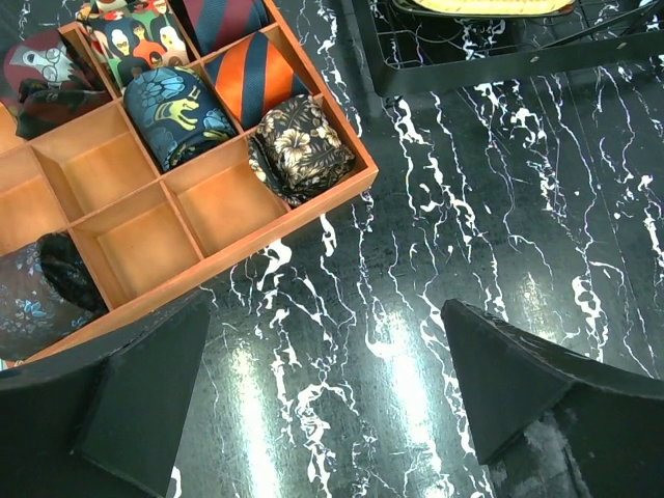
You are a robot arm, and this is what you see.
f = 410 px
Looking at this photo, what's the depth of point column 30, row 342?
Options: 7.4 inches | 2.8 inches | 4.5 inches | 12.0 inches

12.0 inches

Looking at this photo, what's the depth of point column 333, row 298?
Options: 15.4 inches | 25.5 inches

15.4 inches

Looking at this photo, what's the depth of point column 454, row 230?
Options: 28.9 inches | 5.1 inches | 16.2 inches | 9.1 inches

16.2 inches

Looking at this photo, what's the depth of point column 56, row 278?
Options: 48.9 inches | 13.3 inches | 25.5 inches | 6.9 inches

13.3 inches

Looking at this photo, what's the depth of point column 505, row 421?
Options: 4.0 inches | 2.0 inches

4.0 inches

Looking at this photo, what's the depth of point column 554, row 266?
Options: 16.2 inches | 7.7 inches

16.2 inches

